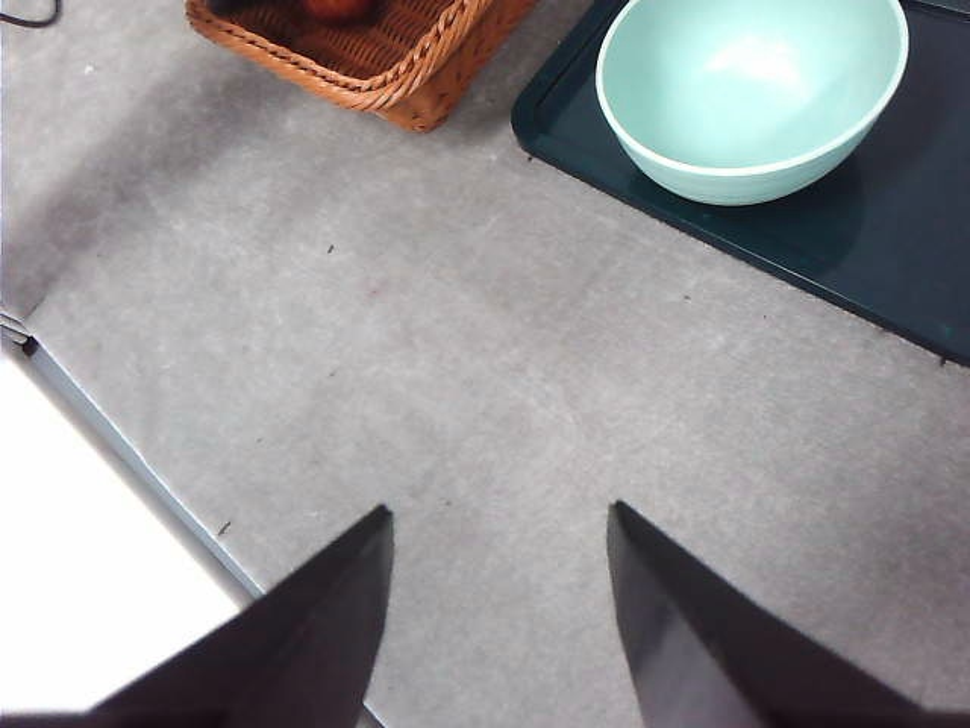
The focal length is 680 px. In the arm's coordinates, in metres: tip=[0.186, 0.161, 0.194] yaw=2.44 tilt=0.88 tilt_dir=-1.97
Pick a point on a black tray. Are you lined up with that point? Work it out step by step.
Black tray: at (911, 258)
Spot straight below the gripper: (641, 619)
Offset right in the picture: about 0.124 m
Offset up in the picture: about 0.138 m
Picture right, in the arm's axes = (cos(yaw), sin(yaw)) = (cos(2.44), sin(2.44)) = (-0.764, 0.645)
Picture up, in the arm's axes = (-sin(yaw), cos(yaw)) = (-0.645, -0.764)
Move = offset right * picture right + offset up * picture up = 0.124 * (-0.764, 0.645) + 0.138 * (-0.645, -0.764) = (-0.184, -0.025) m
Target = tip + move = (0.186, 0.161) + (-0.184, -0.025) = (0.002, 0.136) m
Length of the move = sqrt((-0.184)^2 + (-0.025)^2) = 0.186 m
Lined up (within 0.02 m)? 0.186 >= 0.02, so no
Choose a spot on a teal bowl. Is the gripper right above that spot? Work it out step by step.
Teal bowl: at (750, 90)
Spot straight below the gripper: (641, 619)
Offset right in the picture: about 0.076 m
Offset up in the picture: about 0.240 m
Picture right, in the arm's axes = (cos(yaw), sin(yaw)) = (cos(2.44), sin(2.44)) = (-0.764, 0.645)
Picture up, in the arm's axes = (-sin(yaw), cos(yaw)) = (-0.645, -0.764)
Move = offset right * picture right + offset up * picture up = 0.076 * (-0.764, 0.645) + 0.240 * (-0.645, -0.764) = (-0.213, -0.134) m
Target = tip + move = (0.186, 0.161) + (-0.213, -0.134) = (-0.027, 0.027) m
Length of the move = sqrt((-0.213)^2 + (-0.134)^2) = 0.252 m
Lined up (within 0.02 m)? 0.252 >= 0.02, so no
